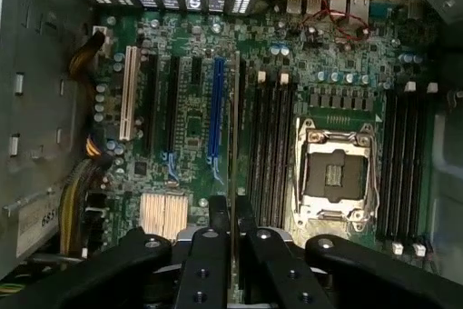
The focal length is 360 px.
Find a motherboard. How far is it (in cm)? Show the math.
Pixel: (309, 95)
Edges: (93, 114), (430, 129)
Size in the image = sqrt((430 - 93)^2 + (129 - 114)^2) = 337 px
True size: about 31.5 cm
Depth = focal length * true size / size in the image = 360 * 31.5 / 337 = 33.6 cm
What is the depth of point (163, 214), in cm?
33.3
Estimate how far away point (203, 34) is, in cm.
33.8
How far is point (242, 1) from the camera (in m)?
0.289
